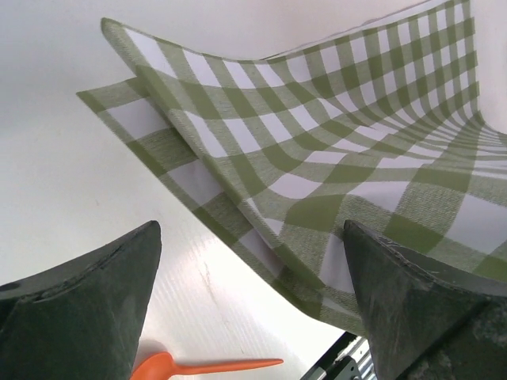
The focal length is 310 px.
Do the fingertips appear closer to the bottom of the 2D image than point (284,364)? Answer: no
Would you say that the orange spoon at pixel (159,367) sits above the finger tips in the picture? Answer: no
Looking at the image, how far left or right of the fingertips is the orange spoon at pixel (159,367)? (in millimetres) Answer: left: 79 mm
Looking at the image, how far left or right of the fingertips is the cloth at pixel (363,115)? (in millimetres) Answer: right: 126 mm
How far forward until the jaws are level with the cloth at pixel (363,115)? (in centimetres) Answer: 20.8 cm
